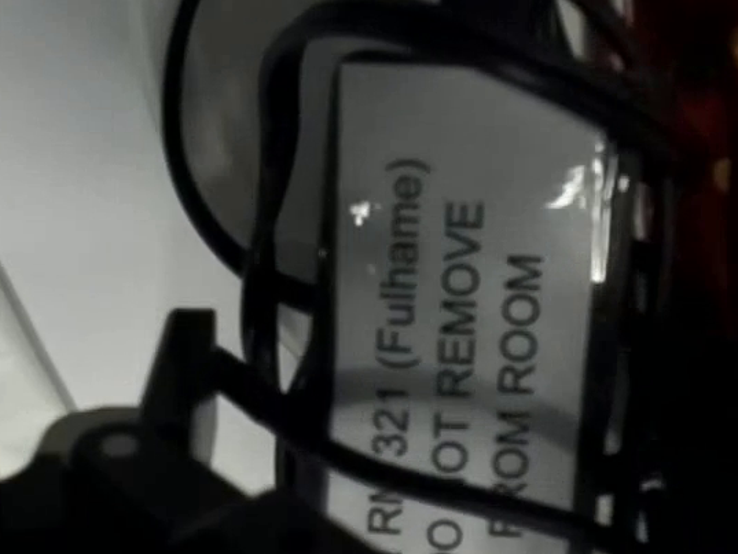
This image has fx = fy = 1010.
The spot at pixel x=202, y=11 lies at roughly 8 inches from the camera.
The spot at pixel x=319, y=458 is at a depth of 7 inches.
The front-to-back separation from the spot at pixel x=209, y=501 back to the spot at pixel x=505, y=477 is 3 inches.
